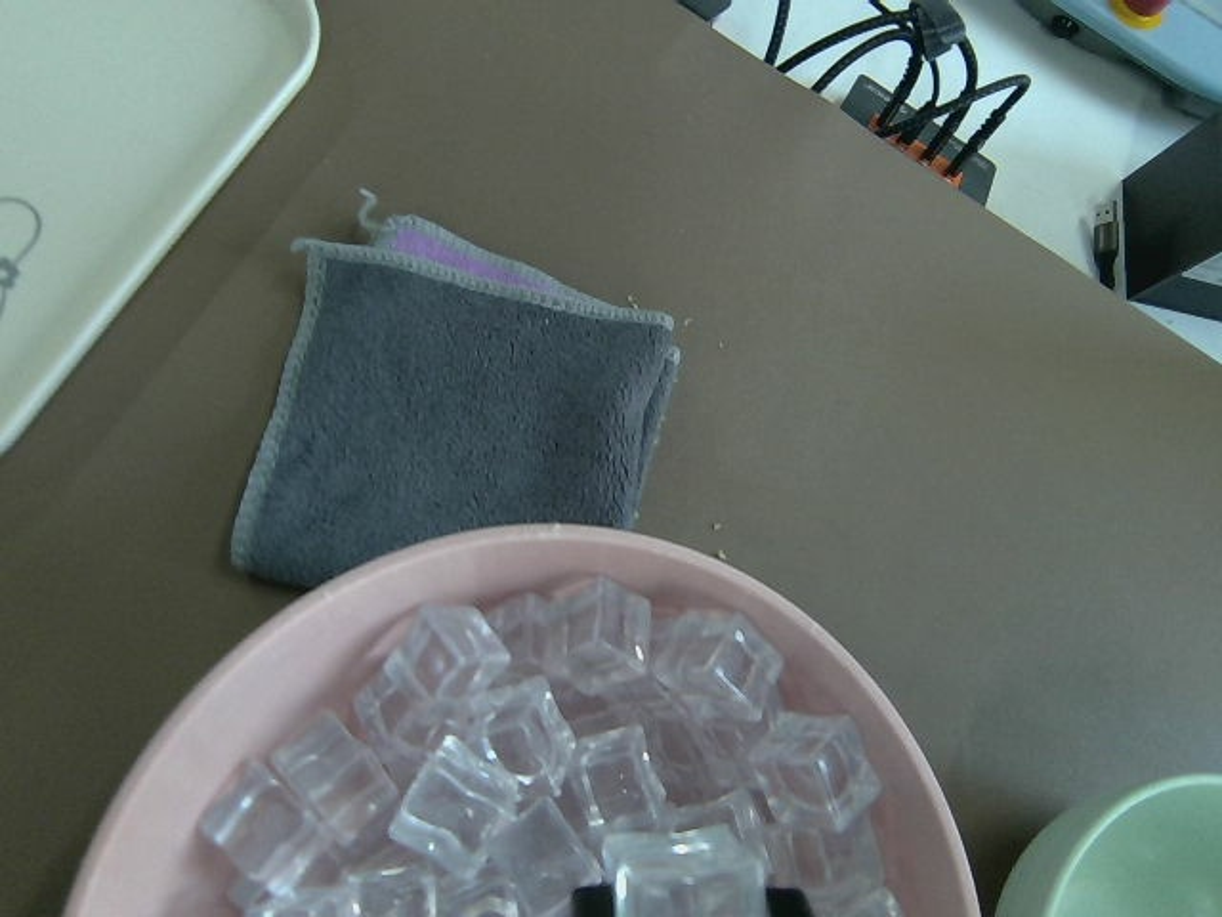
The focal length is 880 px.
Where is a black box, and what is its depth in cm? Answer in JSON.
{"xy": [1173, 195], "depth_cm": 48.8}
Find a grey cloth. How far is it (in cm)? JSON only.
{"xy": [451, 400], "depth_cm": 30.1}
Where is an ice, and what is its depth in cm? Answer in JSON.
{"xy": [461, 797], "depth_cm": 23.1}
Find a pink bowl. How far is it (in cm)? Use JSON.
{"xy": [146, 868], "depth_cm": 18.9}
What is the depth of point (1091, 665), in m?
0.336
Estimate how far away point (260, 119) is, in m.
0.308
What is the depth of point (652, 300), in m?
0.335
